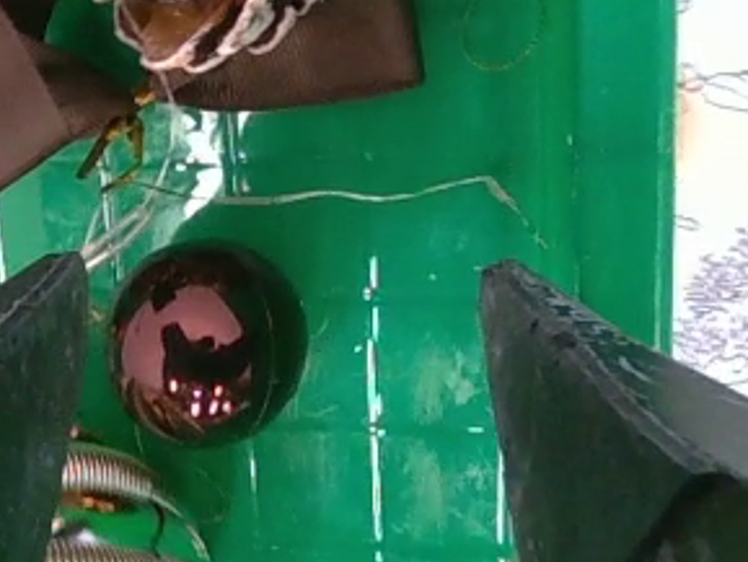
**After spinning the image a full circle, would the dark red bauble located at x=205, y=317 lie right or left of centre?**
left

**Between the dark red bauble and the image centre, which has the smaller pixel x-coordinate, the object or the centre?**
the object

